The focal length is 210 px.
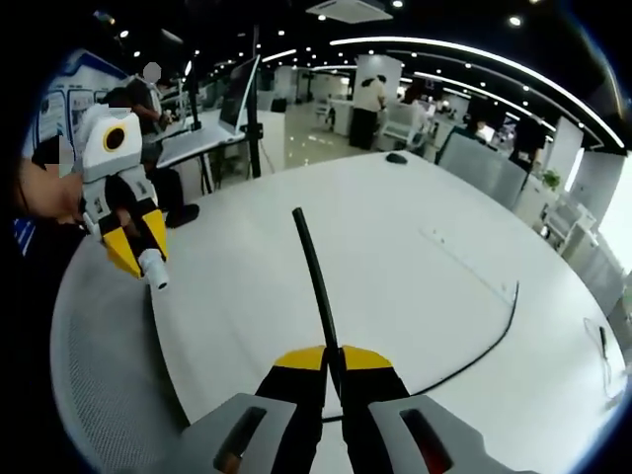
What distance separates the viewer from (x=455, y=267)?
39.3cm

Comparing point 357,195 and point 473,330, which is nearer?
point 473,330

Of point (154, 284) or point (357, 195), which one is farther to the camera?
point (357, 195)

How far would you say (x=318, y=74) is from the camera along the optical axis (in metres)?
4.110

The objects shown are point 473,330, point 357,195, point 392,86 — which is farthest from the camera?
point 392,86

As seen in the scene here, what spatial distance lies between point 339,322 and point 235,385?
6.85 inches

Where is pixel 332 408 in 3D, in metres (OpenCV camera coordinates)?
(0.008, 0.198, 0.199)

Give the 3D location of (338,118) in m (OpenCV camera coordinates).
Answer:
(0.255, -2.571, 3.672)

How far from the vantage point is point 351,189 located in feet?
1.941

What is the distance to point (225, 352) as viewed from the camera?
0.779 ft

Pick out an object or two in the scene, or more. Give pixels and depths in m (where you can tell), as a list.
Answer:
- gland [156,272]: 0.115 m
- cable [314,277]

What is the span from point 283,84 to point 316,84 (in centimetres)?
84.0

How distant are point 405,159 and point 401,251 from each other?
24.11 inches

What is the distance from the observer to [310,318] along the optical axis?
294 millimetres

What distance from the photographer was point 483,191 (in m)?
0.769

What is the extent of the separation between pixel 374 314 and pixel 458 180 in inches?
33.93

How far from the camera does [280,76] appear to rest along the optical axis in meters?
3.854

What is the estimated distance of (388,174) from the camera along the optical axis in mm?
713
